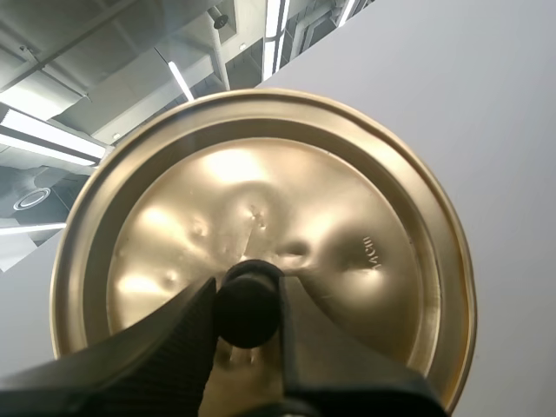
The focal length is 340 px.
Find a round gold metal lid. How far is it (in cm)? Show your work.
Pixel: (287, 178)
Edges: (74, 209), (470, 264)
Size in the image = sqrt((470 - 74)**2 + (264 - 209)**2) = 400 px
True size ~ 16.3 cm
Distance = focal length * true size / size in the image = 340 * 16.3 / 400 = 13.9 cm
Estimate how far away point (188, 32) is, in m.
2.157
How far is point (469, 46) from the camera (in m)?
0.428
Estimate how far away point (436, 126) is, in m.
0.420
